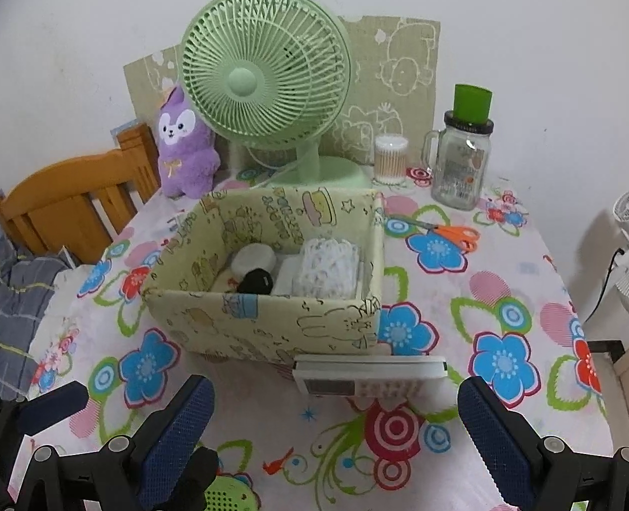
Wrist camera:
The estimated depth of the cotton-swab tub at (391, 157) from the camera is 46.3 centimetres.
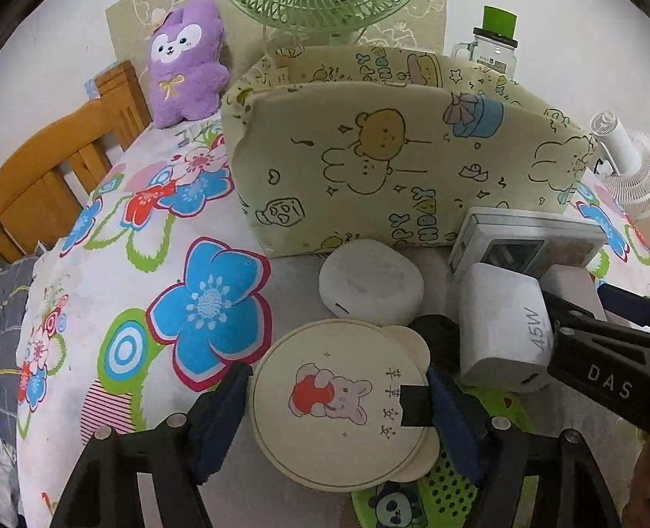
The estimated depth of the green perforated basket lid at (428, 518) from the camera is 7.0 centimetres.
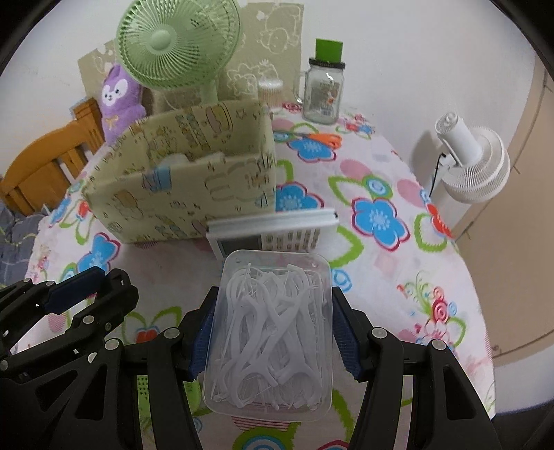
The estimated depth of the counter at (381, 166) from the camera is 31.1 centimetres.
